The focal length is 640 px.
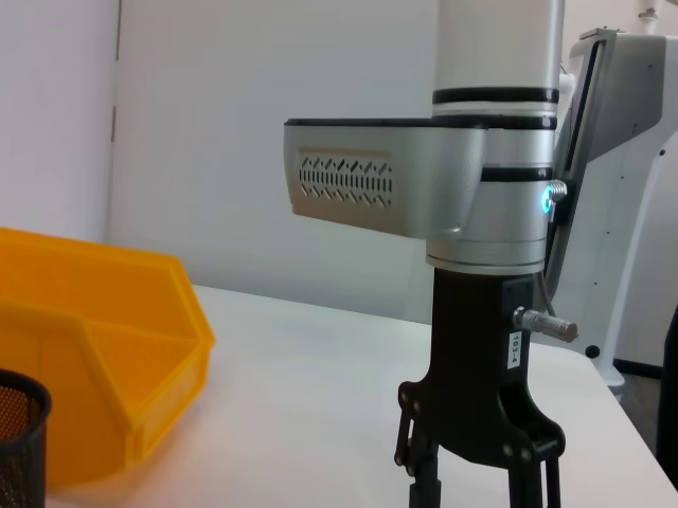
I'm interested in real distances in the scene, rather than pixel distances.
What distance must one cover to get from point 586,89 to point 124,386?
174.0 cm

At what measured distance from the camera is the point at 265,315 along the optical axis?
0.732 m

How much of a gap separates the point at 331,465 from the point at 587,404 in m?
0.288

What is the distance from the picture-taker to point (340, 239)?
812 millimetres

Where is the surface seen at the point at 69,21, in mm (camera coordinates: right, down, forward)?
(-269, -241, 668)

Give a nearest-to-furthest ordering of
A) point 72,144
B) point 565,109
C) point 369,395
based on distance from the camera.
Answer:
point 369,395
point 72,144
point 565,109

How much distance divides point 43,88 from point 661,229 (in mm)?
2505

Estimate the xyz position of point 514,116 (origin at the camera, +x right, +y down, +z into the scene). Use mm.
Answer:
(71, -54, 252)

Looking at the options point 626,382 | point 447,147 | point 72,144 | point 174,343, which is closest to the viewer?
point 447,147

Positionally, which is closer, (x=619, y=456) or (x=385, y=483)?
(x=385, y=483)

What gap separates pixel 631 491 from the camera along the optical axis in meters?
0.477

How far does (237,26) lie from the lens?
2.514 feet

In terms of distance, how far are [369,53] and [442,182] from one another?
1.816 feet

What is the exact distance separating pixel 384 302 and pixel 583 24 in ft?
6.453

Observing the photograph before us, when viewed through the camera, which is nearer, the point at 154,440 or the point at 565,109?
the point at 154,440

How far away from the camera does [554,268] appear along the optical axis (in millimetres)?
1963

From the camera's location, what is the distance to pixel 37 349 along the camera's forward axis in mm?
361

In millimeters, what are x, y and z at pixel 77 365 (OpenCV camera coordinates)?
(-139, 60, 357)

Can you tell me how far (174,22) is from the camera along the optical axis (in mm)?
773

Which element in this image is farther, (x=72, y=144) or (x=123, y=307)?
(x=72, y=144)

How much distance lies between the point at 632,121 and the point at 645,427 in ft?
3.689

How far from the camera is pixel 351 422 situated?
1.703ft

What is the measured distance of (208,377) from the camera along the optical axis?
1.856ft
